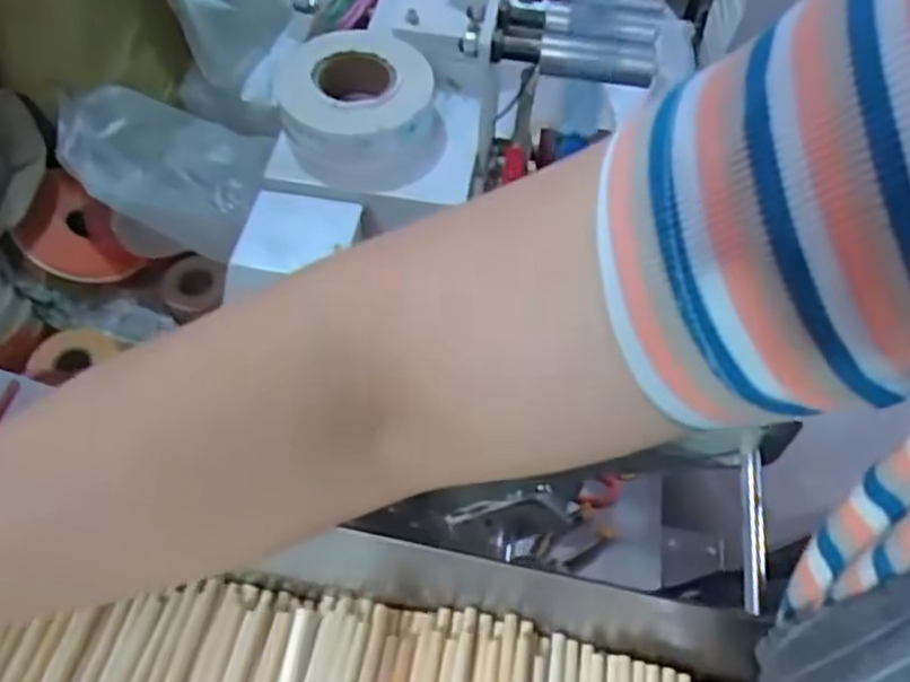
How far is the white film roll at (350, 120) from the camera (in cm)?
84.9
